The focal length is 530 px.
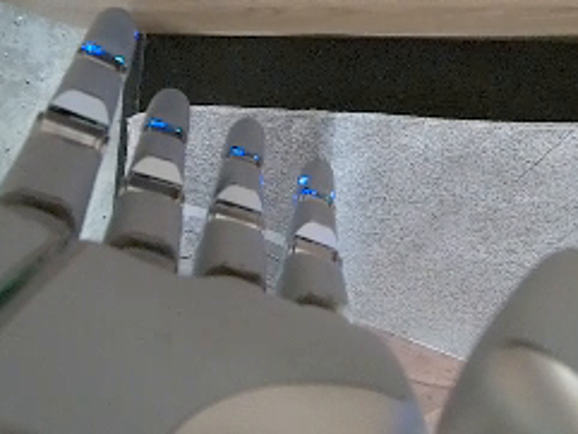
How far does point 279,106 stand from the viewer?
0.519 m

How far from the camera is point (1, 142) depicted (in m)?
0.566

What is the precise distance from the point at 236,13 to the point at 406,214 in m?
0.220

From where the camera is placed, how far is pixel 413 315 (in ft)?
1.434

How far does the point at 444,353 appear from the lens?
0.428 meters

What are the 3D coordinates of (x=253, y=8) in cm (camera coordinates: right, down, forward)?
(-3.0, -16.4, 43.7)

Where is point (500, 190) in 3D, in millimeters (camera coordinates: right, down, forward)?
(166, -20, 403)

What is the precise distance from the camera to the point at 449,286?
42.3 centimetres

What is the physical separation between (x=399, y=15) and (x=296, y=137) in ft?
0.443

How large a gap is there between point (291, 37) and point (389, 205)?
191 millimetres

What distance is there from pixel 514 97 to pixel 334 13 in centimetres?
16.4

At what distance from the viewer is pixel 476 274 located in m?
0.414

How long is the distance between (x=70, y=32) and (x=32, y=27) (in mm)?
49

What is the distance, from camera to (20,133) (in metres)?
0.582

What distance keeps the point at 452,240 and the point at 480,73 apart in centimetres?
13.8

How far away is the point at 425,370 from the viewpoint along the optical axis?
43.6 centimetres

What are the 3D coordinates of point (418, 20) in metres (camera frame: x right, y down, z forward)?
(0.106, -0.149, 0.412)

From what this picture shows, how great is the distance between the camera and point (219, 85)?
0.554 meters
